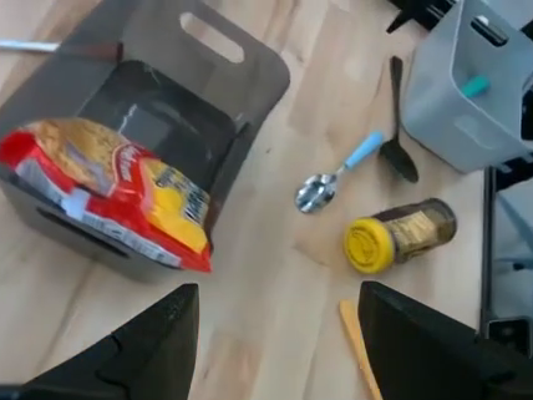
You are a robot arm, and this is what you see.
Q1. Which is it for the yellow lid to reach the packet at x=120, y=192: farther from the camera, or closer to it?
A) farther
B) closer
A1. B

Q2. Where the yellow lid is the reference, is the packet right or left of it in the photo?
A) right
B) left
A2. B

